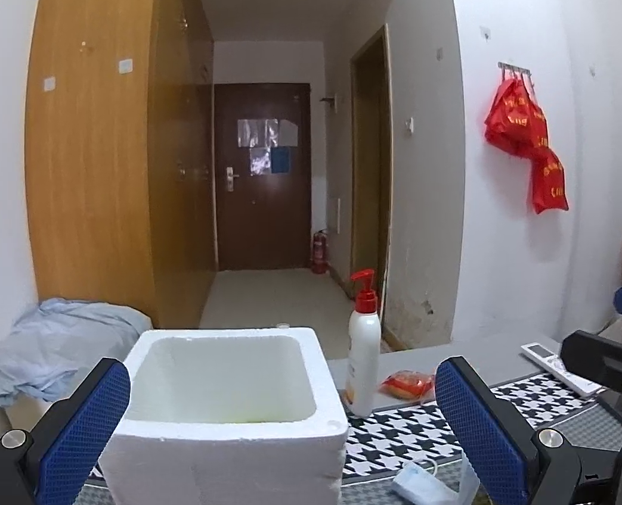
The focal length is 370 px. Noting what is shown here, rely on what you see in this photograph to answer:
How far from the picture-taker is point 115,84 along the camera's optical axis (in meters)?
1.19

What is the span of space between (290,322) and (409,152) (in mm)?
1459

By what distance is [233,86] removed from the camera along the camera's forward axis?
358.7 centimetres

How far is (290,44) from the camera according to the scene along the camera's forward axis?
3.60 m

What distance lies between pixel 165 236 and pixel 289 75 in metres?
2.81

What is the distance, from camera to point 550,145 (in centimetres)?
144.2

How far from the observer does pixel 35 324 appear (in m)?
1.14

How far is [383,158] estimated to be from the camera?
264.8 cm

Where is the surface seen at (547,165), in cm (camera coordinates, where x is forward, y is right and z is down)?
(136.3, 106.2, -38.1)

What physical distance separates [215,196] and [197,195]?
1166 mm

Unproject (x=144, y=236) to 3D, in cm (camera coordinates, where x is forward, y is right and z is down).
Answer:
(134.6, -65.8, -6.3)

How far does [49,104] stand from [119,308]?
0.92 metres

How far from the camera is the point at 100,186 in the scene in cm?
127.1

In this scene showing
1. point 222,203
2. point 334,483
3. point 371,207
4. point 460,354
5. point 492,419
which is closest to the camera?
point 492,419

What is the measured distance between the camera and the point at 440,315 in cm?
165.2

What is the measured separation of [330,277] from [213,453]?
11.651ft

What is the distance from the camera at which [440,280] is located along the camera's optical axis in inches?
65.16

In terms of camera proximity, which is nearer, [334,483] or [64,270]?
[334,483]

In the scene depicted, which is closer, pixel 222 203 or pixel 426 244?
pixel 426 244

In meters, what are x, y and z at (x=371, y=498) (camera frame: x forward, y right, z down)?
(0.321, 0.068, 0.258)

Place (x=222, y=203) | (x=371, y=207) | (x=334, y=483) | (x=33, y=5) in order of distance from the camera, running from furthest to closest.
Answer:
1. (x=222, y=203)
2. (x=371, y=207)
3. (x=33, y=5)
4. (x=334, y=483)

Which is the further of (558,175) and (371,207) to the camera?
(371,207)

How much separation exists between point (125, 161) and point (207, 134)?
2.12 meters
